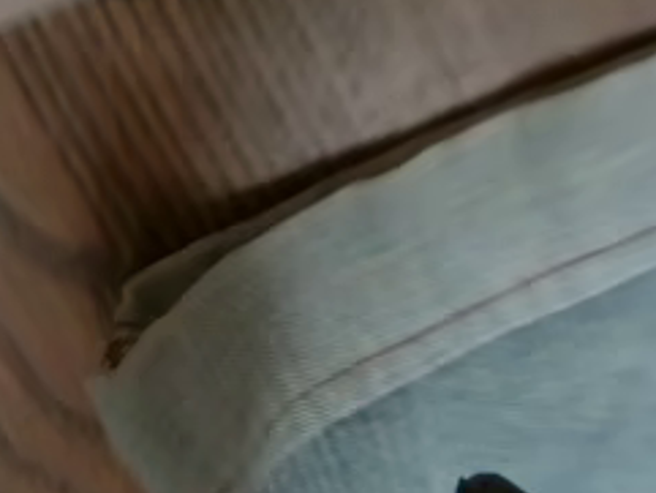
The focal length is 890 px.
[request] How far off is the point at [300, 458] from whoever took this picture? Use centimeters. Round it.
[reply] It's roughly 14 centimeters from the lens.
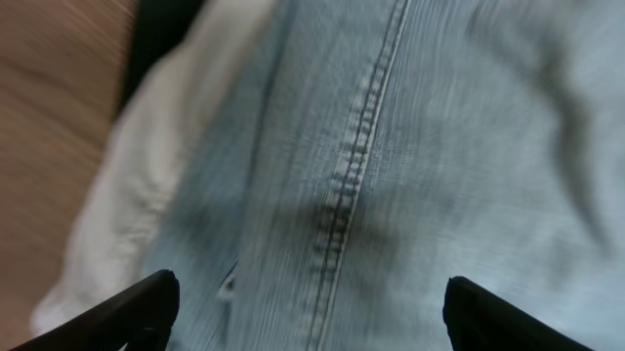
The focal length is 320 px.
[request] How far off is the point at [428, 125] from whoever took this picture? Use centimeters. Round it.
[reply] It's roughly 13 centimeters from the lens.
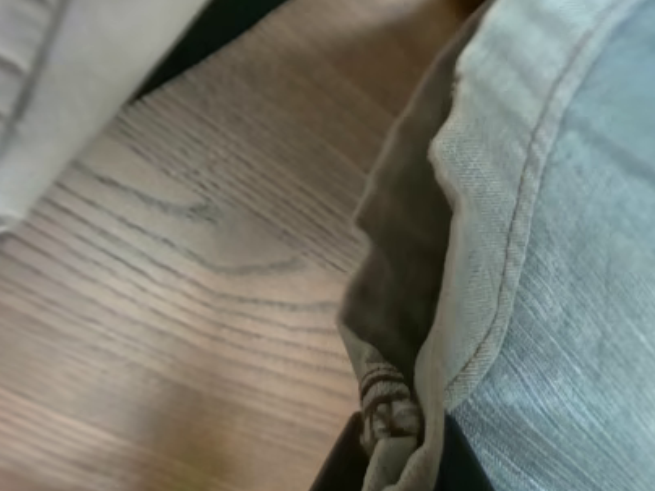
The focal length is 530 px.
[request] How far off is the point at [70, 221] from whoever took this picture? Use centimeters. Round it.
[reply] It's roughly 20 centimeters from the lens.
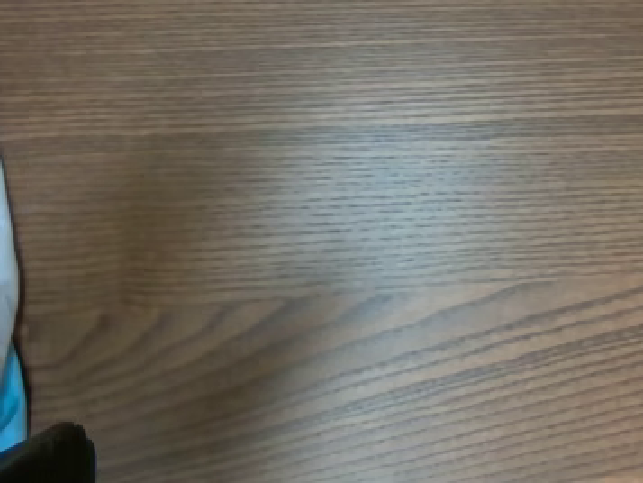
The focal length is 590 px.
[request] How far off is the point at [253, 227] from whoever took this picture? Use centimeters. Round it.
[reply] It's roughly 31 centimeters from the lens.
